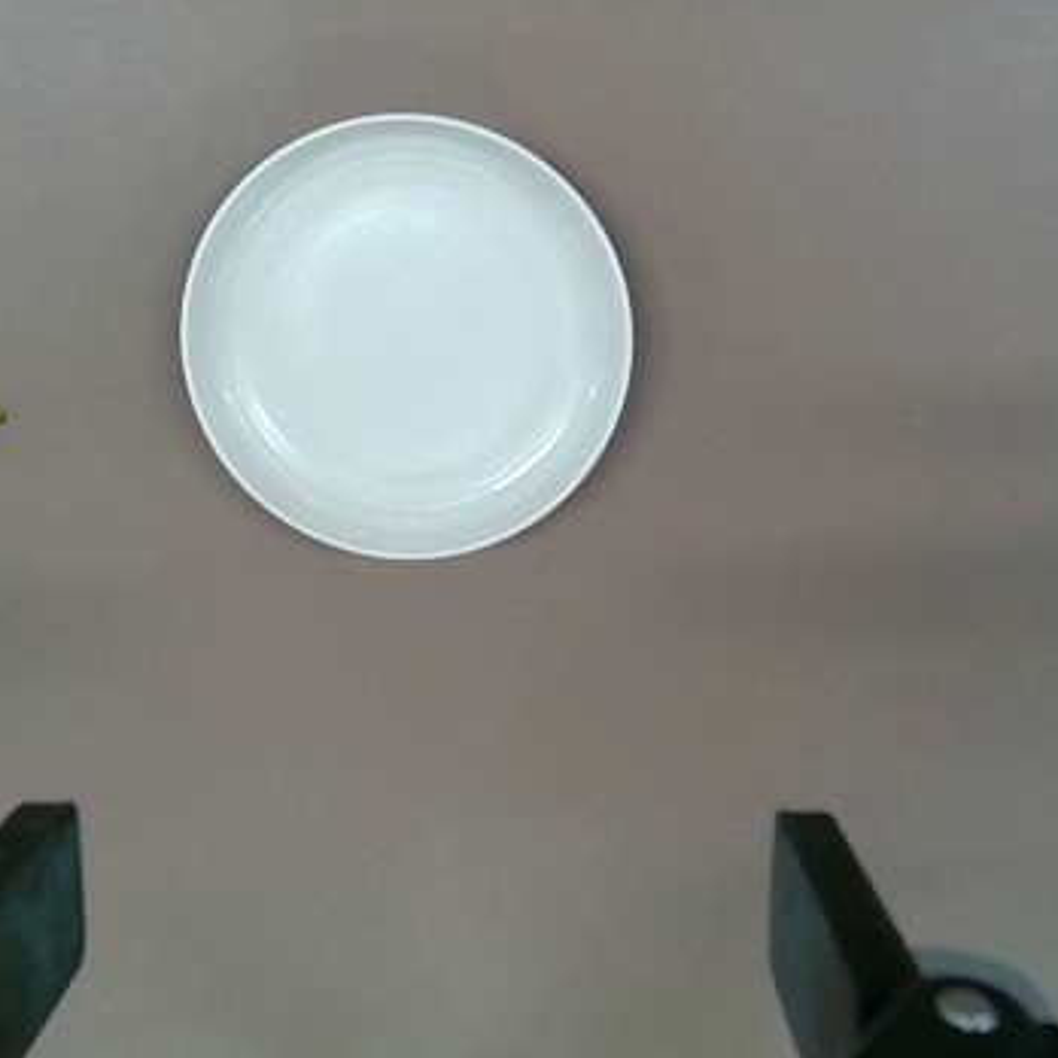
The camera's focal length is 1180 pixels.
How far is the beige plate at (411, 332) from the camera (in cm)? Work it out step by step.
True span ≈ 19.9 cm
Opposite edges: (180, 335), (633, 335)
Apparent span = 633 − 180 = 453 px
Distance from the camera = focal length × true span ÷ apparent span = 1180 × 19.9 ÷ 453 = 51.8 cm
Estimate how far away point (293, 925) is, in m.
0.609
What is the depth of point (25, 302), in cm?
54.1
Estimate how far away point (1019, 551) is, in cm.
55.9
